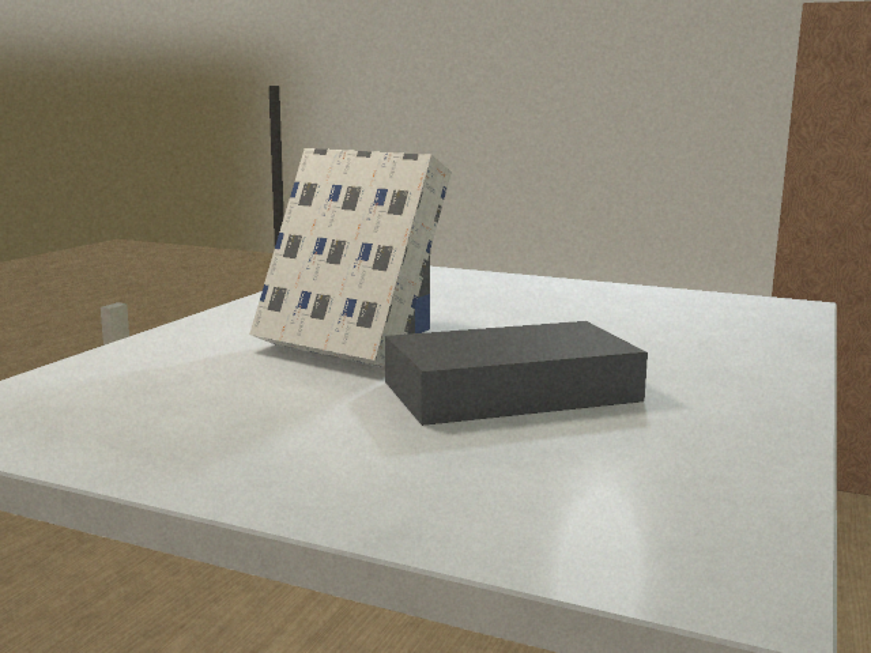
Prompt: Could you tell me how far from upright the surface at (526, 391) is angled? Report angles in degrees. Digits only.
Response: 0

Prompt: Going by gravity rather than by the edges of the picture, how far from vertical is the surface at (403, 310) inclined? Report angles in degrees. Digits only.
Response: 0

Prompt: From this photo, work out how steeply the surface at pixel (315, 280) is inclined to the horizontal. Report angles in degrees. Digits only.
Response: 63

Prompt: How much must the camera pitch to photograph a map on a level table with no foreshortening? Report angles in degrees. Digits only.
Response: 75

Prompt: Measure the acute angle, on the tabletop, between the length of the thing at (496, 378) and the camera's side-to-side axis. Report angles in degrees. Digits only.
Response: 18

